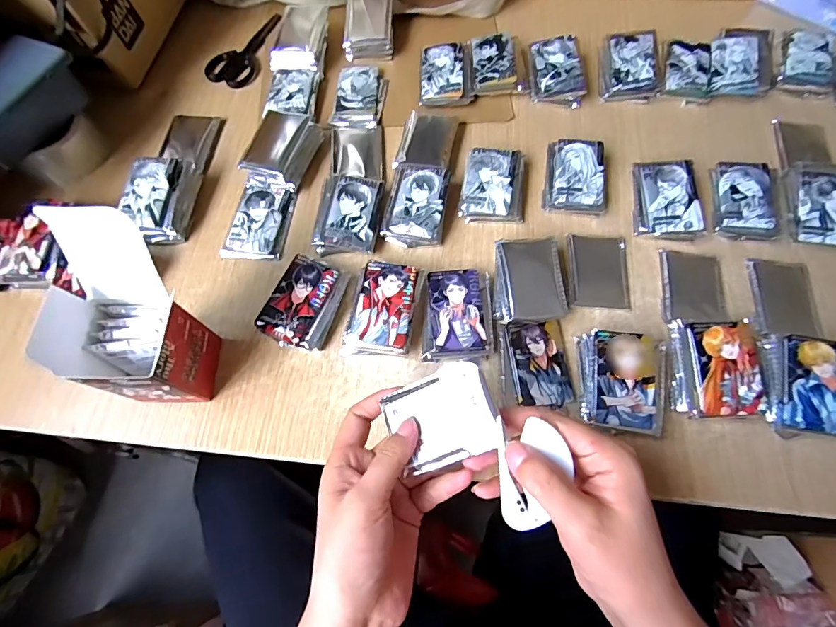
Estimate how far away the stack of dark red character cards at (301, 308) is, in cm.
42.2
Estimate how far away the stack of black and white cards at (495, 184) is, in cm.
47.8
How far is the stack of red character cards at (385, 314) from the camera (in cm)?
41.9
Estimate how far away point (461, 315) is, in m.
0.413
